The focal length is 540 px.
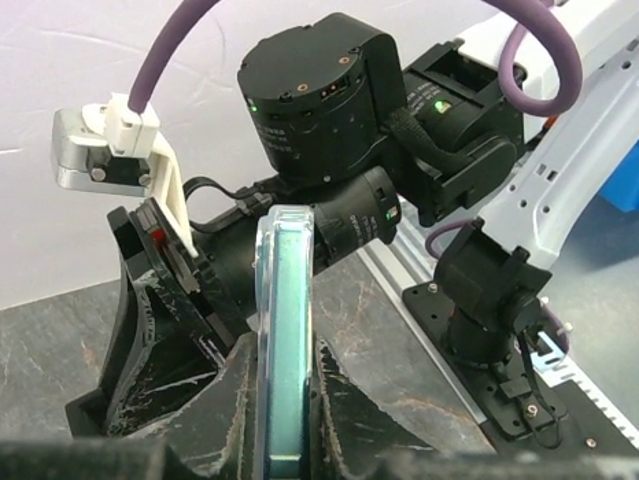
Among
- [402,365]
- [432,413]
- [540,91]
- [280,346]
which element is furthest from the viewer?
[402,365]

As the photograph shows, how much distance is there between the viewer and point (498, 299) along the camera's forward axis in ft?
1.467

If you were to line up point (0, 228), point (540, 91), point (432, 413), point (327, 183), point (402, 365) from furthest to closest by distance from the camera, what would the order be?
point (0, 228), point (402, 365), point (432, 413), point (540, 91), point (327, 183)

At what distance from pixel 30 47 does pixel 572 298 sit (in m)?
0.622

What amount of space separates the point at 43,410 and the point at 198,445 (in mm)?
510

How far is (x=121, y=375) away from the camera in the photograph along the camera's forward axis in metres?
0.287

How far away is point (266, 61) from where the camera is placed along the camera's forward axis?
244 mm

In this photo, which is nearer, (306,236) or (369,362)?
(306,236)

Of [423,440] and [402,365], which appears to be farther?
[402,365]

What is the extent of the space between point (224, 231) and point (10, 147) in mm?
393

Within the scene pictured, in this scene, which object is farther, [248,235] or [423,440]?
[248,235]

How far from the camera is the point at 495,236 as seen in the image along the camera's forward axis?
455 millimetres

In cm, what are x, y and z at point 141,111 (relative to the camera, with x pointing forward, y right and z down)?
(22.1, -7.3, -5.2)

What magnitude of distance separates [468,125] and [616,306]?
1.420 ft

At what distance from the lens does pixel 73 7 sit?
19.74 inches

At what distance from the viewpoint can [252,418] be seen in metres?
0.103

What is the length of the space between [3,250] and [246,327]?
48.9 centimetres

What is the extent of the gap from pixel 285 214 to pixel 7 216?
22.64 inches

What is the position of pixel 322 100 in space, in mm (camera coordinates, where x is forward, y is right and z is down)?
(230, 1, -58)

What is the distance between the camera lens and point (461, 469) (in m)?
0.037

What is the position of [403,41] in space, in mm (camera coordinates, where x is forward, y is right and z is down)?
(679, 102, -241)

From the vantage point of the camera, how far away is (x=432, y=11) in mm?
674

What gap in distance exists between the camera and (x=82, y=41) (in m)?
0.522
